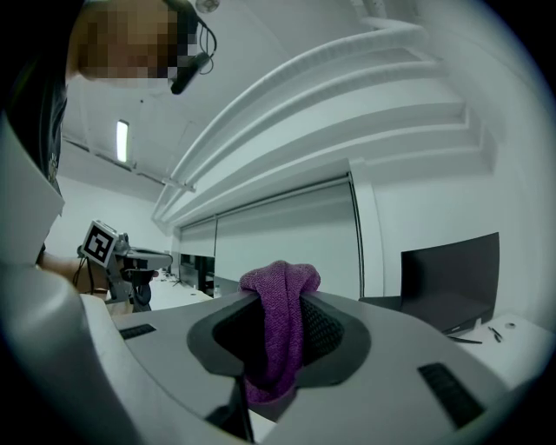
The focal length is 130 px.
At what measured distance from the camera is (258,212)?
134.4 cm

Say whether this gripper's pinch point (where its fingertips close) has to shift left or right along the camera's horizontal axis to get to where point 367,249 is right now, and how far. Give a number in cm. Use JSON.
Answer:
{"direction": "right", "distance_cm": 44.0}

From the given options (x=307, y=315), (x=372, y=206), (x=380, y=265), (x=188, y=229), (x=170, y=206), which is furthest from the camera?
(x=188, y=229)

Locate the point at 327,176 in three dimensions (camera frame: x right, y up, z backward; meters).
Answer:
(0.349, 0.342, -0.917)

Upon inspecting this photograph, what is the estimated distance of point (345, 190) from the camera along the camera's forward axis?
88.9 centimetres

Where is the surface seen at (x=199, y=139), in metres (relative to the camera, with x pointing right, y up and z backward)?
(-0.589, 0.607, -0.772)

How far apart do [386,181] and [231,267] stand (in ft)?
5.327

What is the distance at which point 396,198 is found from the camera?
1.812ft

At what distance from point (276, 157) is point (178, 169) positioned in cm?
99.1

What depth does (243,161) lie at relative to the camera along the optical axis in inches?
44.50

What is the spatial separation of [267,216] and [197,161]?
90.5 cm

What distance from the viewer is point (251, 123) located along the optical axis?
730 mm

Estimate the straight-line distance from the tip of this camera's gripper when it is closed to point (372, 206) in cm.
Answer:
70.7

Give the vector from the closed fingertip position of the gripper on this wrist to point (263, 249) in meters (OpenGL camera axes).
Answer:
(-0.150, -0.196, -1.114)

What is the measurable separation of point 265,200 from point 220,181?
563 mm

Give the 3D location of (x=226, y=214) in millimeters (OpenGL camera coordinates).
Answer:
(-707, 112, -1644)

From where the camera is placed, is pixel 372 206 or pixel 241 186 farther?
pixel 241 186

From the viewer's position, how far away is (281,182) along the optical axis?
101.5cm

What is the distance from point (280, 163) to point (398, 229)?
0.939m

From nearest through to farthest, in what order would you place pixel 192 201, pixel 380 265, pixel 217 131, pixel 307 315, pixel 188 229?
1. pixel 307 315
2. pixel 380 265
3. pixel 217 131
4. pixel 192 201
5. pixel 188 229

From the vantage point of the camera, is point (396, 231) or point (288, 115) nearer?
point (396, 231)

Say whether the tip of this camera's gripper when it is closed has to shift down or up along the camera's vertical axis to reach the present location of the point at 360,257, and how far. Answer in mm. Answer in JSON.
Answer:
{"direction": "down", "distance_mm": 174}

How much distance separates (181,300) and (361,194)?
168.9 centimetres

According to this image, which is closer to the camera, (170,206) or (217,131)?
(217,131)

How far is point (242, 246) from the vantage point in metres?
1.392

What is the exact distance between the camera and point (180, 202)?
2.166 m

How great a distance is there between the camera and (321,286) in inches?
33.92
